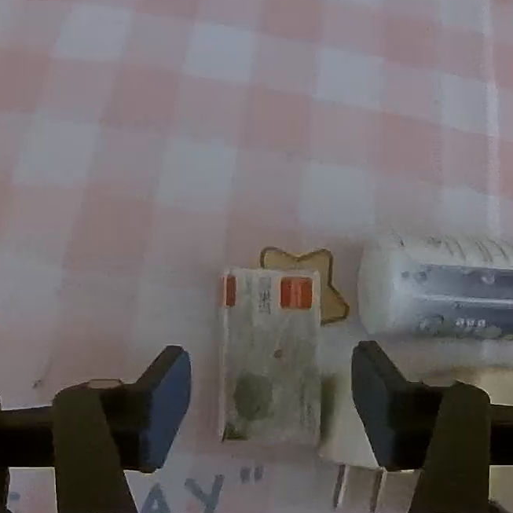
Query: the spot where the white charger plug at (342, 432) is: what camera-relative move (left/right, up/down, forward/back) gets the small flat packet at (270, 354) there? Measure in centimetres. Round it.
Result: 2 to the right, then 2 down, then 1 back
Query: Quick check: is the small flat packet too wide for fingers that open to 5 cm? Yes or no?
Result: no
